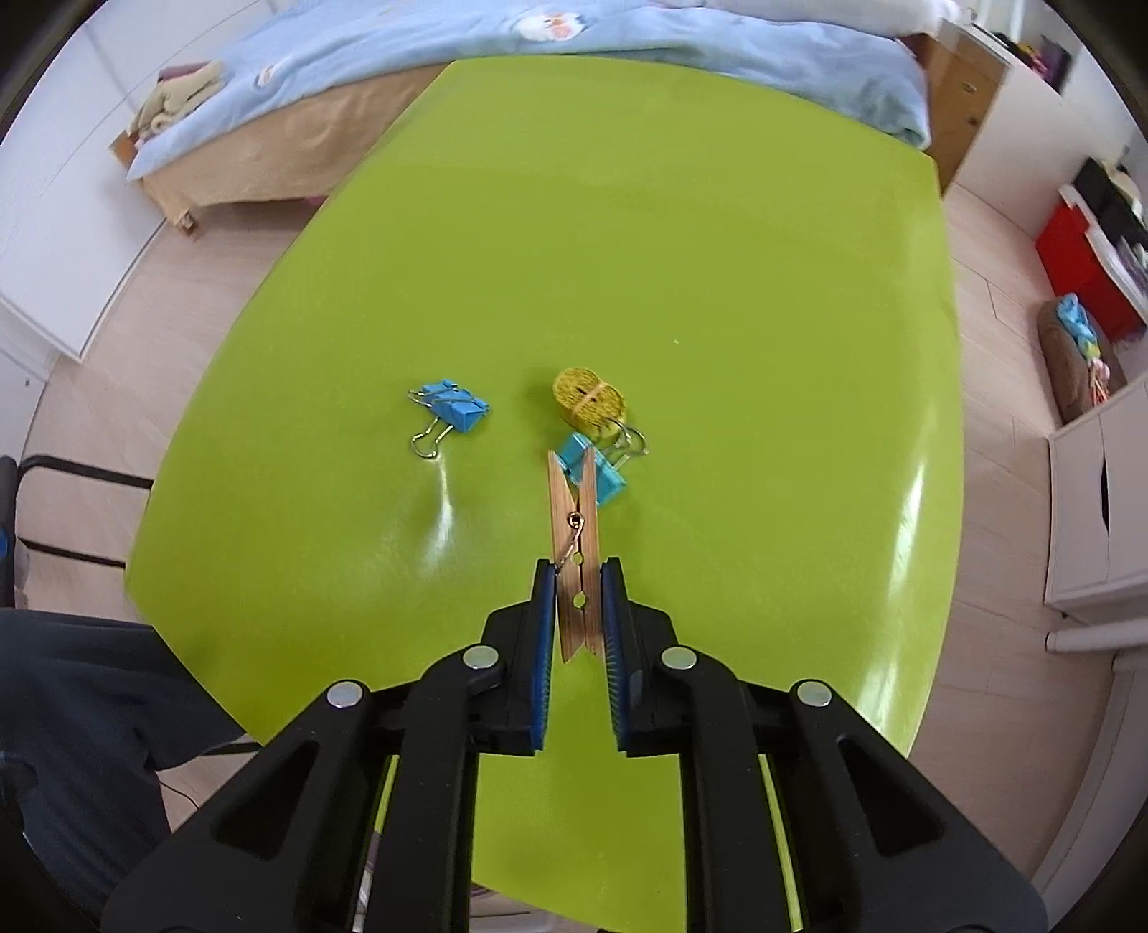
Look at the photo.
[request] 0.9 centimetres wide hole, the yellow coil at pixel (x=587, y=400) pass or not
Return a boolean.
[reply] False
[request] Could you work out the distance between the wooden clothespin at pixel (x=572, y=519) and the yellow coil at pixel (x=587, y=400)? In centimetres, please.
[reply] ~5.9 centimetres.
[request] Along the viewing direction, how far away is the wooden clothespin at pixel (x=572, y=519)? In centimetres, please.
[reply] ~12.1 centimetres.
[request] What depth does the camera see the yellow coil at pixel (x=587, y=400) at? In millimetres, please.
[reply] ~165 millimetres.
